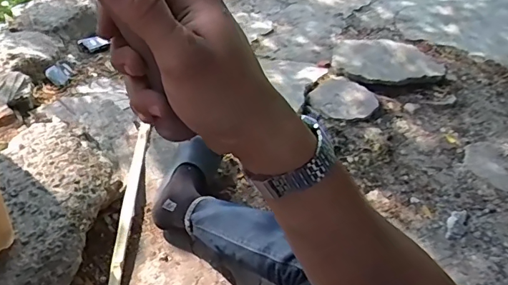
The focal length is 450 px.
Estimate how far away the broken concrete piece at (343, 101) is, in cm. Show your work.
Edge pixels: (313, 89), (373, 115)
Physical size ~ 20.7 cm
Apparent size = sqrt((373 - 313)**2 + (115 - 89)**2) = 65 px
Depth = focal length * physical size / apparent size = 450 * 20.7 / 65 = 143.3 cm
